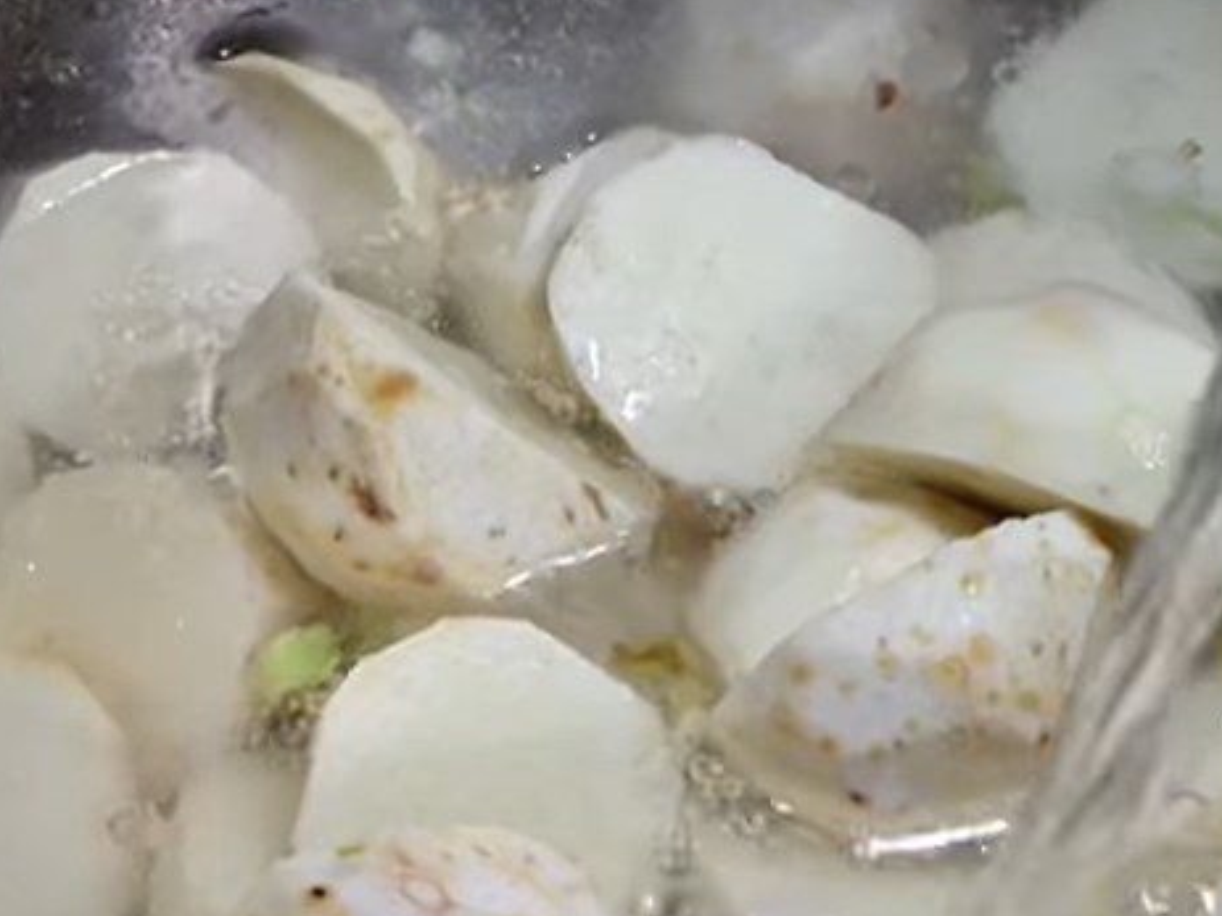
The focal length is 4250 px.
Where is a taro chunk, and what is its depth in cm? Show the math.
Location: (407, 458)
Edge pixels: (228, 368), (603, 553)
Apparent span = sqrt((603 - 228)^2 + (553 - 368)^2) = 418 px
Physical span ≈ 5.5 cm
Distance from the camera = focal length * physical span / apparent span = 4250 * 5.5 / 418 = 55.9 cm
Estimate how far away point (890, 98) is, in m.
0.642
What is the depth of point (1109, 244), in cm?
61.1
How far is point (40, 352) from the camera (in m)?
0.605
